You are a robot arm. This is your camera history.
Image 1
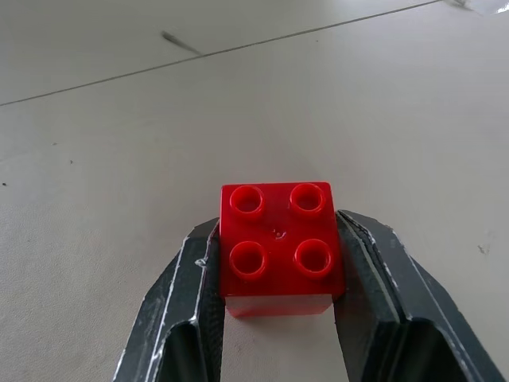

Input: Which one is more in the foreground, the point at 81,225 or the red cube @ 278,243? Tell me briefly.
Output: Going with the red cube @ 278,243.
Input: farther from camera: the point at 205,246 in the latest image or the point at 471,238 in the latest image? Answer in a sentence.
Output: The point at 471,238 in the latest image sits farther back.
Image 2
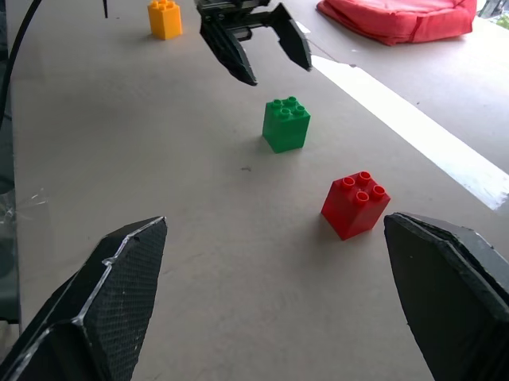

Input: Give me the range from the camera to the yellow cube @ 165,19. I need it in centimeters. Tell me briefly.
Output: 41.6 cm or so.
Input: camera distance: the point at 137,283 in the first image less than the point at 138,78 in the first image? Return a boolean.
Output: True
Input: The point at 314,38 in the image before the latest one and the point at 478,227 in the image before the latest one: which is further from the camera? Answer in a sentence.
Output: The point at 314,38 in the image before the latest one lies farther out.
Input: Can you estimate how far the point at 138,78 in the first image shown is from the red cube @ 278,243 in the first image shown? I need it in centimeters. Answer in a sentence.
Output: I get 12.7 cm.
